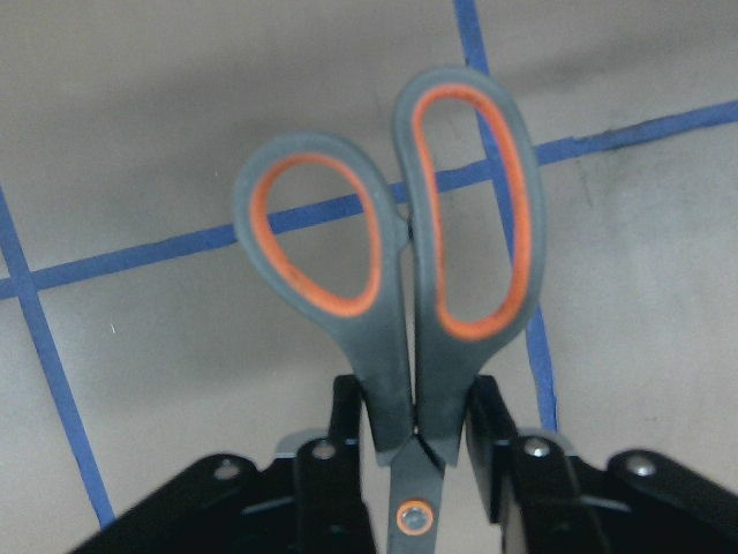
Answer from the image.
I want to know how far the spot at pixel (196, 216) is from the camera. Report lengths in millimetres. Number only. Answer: 247
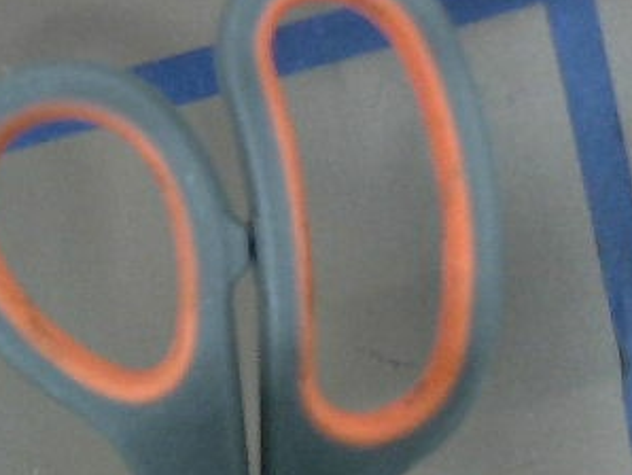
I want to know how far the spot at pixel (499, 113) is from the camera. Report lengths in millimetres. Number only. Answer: 210
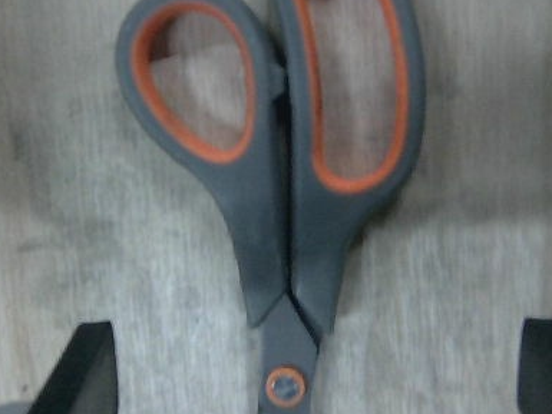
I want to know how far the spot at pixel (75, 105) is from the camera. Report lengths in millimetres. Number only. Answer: 180
